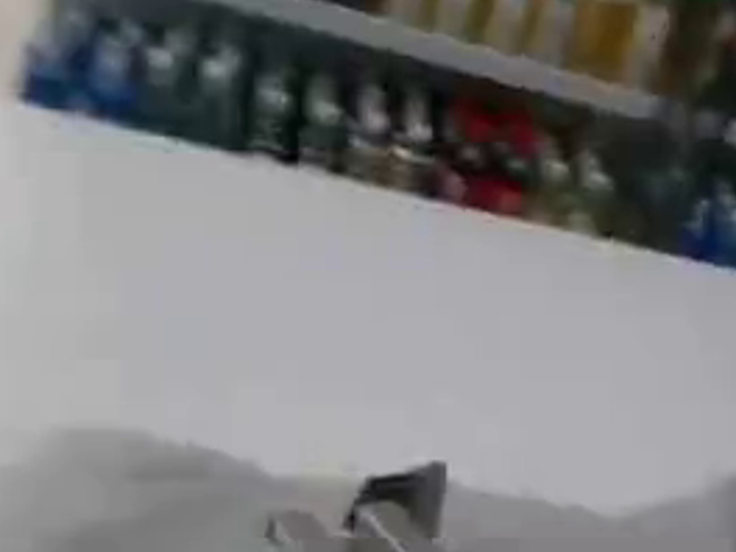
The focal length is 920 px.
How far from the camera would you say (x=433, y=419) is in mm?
416

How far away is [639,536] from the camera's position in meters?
0.37

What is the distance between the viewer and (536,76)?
1.32 metres

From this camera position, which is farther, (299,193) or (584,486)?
(299,193)

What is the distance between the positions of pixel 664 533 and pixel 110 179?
0.35m

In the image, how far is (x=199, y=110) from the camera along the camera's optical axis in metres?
1.36

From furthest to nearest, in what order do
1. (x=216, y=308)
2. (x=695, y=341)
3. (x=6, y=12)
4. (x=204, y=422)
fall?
(x=6, y=12), (x=695, y=341), (x=216, y=308), (x=204, y=422)

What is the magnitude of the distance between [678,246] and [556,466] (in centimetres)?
106.2

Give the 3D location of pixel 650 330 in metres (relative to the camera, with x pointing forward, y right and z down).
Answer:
(0.540, 0.172, 0.033)

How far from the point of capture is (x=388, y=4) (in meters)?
1.31

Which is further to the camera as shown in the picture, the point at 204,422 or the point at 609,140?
the point at 609,140

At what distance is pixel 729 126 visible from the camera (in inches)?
50.14

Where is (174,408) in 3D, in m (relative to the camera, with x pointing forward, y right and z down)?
(0.386, -0.073, 0.052)

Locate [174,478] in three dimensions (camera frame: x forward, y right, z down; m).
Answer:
(0.352, -0.066, 0.072)

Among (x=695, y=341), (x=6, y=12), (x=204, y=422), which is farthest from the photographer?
(x=6, y=12)

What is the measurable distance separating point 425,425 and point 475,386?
45 mm

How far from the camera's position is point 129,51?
1375 mm

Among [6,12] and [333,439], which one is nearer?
[333,439]

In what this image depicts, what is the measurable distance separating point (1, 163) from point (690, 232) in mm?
1163

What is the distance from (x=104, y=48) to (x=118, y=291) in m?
0.99

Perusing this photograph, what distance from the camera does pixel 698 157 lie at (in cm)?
130.4

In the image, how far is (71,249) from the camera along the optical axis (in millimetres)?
474

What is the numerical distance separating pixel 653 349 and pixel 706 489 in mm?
123
